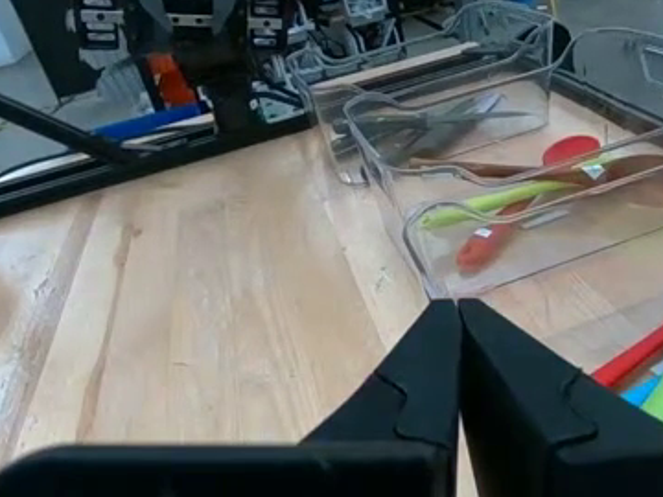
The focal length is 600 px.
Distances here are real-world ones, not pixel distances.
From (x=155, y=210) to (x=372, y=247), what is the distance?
276 mm

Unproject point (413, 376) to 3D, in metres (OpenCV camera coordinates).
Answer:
(0.010, 0.016, 0.073)

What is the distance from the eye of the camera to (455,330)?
89 mm

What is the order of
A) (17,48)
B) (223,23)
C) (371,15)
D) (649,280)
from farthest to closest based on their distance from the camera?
(17,48)
(371,15)
(223,23)
(649,280)

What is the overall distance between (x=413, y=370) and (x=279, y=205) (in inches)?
20.54

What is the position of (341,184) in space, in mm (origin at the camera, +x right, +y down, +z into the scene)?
(12, -64, 595)

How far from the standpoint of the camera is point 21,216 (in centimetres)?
72.9

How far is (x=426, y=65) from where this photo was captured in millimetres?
794

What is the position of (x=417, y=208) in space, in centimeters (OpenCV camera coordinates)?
(7.4, -3.4, 50.2)

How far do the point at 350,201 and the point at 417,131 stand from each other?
122 millimetres

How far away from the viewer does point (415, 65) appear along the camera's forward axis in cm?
80.1

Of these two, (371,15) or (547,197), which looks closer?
(547,197)

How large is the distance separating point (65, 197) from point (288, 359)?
466 millimetres

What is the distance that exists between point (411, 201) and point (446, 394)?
0.474m

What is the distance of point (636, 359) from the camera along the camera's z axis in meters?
0.303

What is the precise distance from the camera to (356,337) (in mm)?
396

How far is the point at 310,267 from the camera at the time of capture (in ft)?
1.576

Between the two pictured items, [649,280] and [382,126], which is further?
[382,126]

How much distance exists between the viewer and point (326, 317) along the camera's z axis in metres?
0.423

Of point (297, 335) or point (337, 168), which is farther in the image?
point (337, 168)

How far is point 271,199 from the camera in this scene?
0.606m

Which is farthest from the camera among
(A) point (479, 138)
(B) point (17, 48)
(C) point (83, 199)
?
(B) point (17, 48)

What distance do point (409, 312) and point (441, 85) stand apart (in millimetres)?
443
